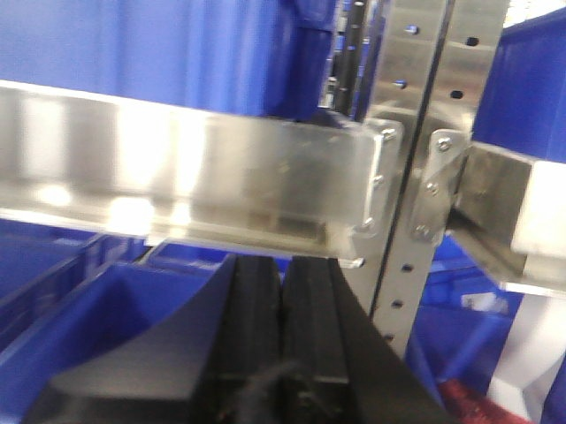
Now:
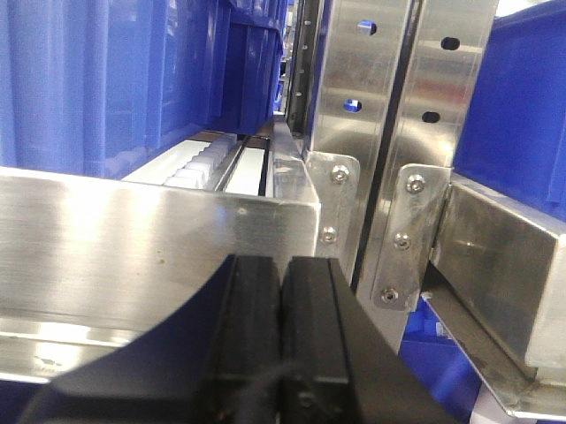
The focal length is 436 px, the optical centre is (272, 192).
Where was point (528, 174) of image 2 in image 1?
[533, 143]
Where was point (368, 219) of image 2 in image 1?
[407, 171]
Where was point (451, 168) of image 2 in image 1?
[471, 132]
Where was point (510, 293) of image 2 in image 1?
[505, 211]
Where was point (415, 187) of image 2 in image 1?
[443, 147]
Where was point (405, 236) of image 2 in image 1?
[434, 185]
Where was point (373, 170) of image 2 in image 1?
[412, 134]
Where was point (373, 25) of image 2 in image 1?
[417, 27]
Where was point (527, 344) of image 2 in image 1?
[512, 236]
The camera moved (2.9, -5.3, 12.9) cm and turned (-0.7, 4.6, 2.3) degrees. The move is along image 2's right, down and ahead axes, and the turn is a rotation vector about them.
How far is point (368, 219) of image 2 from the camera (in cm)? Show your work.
Same point in image 1: (407, 171)
Lens distortion: small
With the camera's turn undone = (407, 171) rotated by (0.7, -4.6, -2.3) degrees = (369, 162)
Shift in y = 162 - 219 = -57 px
Pixels from centre = 162 - 192 = -30 px
Depth = (focal length * move down - pixels from centre * move ahead) / shift = (436 * (-5.3) - (-30) * 12.9) / (-57) = (-2310.8 - (-387)) / (-57) = -1923.8 / (-57) = 33.8 cm
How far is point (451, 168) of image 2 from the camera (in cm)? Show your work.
Same point in image 1: (471, 132)
Lens distortion: small
With the camera's turn undone = (471, 132) rotated by (0.7, -4.6, -2.3) degrees = (428, 122)
Shift in y = 122 - 168 = -46 px
Pixels from centre = 122 - 192 = -70 px
Depth = (focal length * move down - pixels from centre * move ahead) / shift = (436 * (-5.3) - (-70) * 12.9) / (-46) = (-2310.8 - (-903)) / (-46) = -1407.8 / (-46) = 30.6 cm
